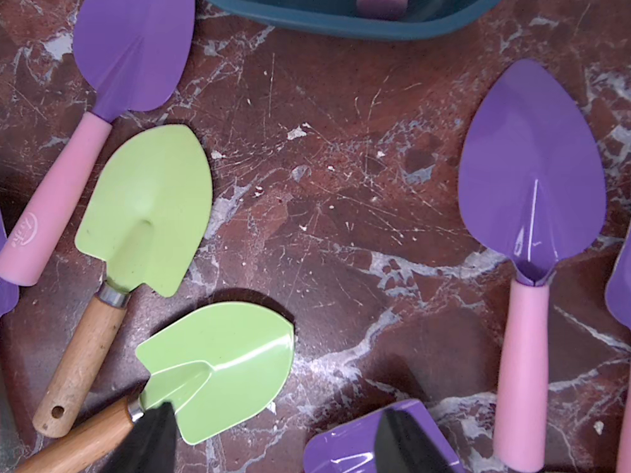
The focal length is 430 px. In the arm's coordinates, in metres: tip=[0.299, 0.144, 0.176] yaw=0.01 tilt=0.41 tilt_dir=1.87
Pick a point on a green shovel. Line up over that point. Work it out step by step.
Green shovel: at (219, 366)
Where the gripper would land: (309, 250)
Offset right in the picture ≈ -0.057 m
Offset up in the picture ≈ -0.072 m
Picture right, in the arm's axes = (cos(yaw), sin(yaw)) = (cos(0.01), sin(0.01)) = (1.000, 0.010)
Picture up, in the arm's axes = (-sin(yaw), cos(yaw)) = (-0.010, 1.000)
Move = offset right × picture right + offset up × picture up = -0.057 × (1.000, 0.010) + (-0.072) × (-0.010, 1.000) = (-0.056, -0.073) m
Goal = tip + move = (0.299, 0.144) + (-0.056, -0.073) = (0.243, 0.071) m
Length of the move = √((-0.056)² + (-0.073)²) = 0.092 m
Lined up to begin with (within 0.02 m)? 0.092 ≥ 0.02, so no
